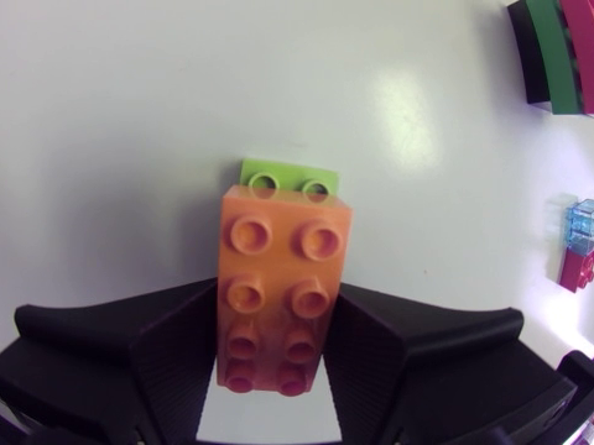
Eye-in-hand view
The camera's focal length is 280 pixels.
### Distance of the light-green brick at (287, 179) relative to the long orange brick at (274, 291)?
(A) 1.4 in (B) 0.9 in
(A) 1.4 in

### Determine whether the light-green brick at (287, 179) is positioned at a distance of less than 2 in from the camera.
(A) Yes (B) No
(B) No

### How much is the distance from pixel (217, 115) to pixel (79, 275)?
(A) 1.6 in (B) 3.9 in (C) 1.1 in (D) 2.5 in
(B) 3.9 in

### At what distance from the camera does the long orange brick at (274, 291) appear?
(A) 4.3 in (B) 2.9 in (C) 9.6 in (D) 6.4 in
(B) 2.9 in

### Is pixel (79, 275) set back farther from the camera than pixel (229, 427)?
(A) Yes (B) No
(B) No

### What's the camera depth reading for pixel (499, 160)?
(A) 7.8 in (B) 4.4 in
(B) 4.4 in

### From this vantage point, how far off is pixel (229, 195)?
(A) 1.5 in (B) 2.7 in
(B) 2.7 in

